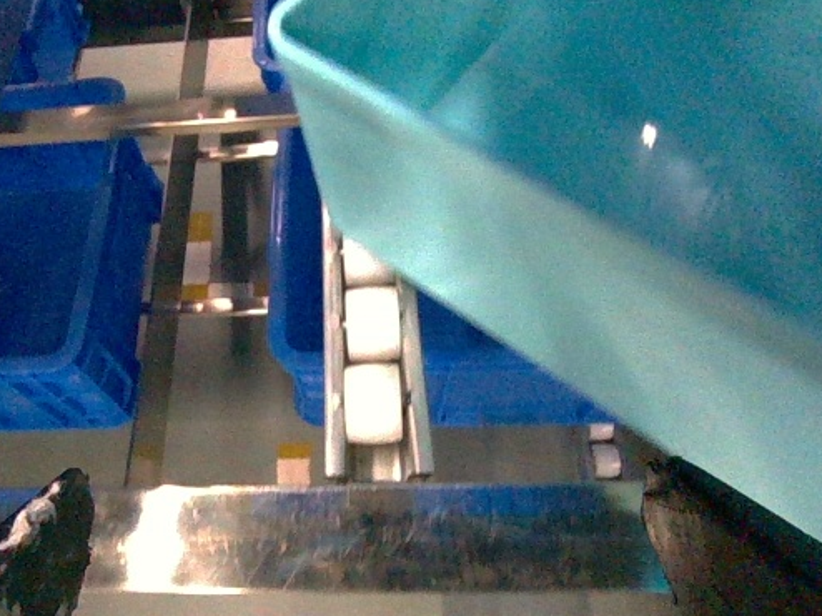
sideways and vertical correction to aim the gripper at the turquoise bin at (468, 69)? Reply in plain English.
Answer:
The lateral and vertical move bringing the gripper in line with the turquoise bin at (468, 69) is 2.8 inches right and 0.6 inches up.
What's the remaining forward stroke to the turquoise bin at (468, 69)? Reply in plain English.
Answer:
The forward offset of the turquoise bin at (468, 69) from the gripper's fingertips along the gripper's pointing direction is 11.2 inches.
